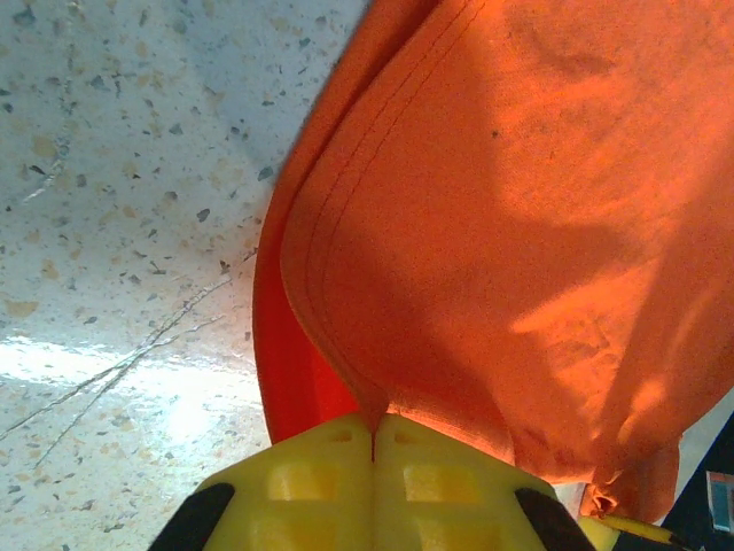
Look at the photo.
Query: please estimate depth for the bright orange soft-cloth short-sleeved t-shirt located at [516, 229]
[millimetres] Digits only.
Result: 183
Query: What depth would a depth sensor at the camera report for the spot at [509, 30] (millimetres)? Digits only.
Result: 141
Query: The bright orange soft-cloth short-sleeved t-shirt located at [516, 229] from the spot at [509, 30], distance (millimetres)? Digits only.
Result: 74
